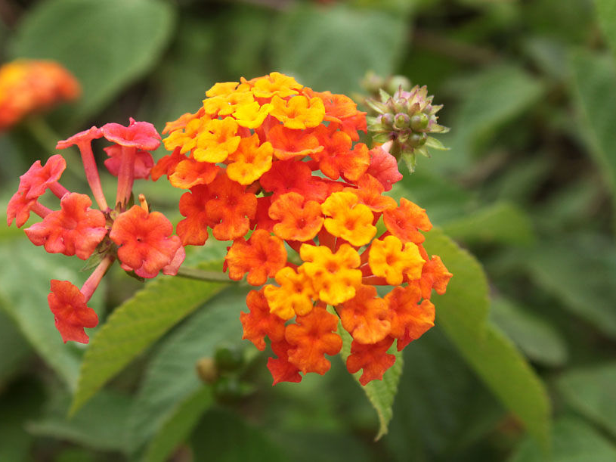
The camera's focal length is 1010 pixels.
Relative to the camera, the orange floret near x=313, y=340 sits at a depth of 107 millimeters.
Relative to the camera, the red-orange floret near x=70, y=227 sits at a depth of 114 millimeters.
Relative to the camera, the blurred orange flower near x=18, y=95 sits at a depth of 218 millimeters.
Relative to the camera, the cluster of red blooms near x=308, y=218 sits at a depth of 109 millimeters.
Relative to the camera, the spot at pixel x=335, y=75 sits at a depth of 204 millimeters.
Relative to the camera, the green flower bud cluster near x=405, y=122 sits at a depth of 120 millimeters.
